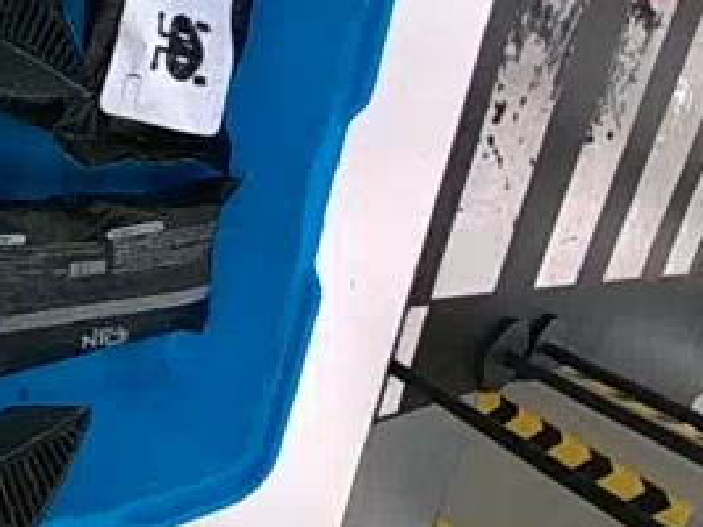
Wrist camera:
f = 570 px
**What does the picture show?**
Black packets lie in a blue tray on a white surface, with a striped floor area and yellow-and-black markings beyond it.

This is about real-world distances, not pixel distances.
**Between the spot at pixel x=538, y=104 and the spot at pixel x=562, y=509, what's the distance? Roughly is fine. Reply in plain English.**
Around 1.5 metres, point to point.

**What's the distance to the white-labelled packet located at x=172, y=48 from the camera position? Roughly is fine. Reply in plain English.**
The white-labelled packet located at x=172, y=48 sits about 0.2 metres away.

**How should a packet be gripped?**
Gently, without squeezing or tearing it.

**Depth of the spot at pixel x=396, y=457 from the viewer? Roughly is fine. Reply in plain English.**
It's 2.2 metres away.

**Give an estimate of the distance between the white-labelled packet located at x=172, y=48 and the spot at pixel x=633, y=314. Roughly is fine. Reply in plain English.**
approx 3.8 metres

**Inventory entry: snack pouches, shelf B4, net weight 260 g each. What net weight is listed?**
The listed net weight is 260 g each.

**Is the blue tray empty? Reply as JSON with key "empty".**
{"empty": false}

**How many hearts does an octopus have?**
An octopus has three hearts.

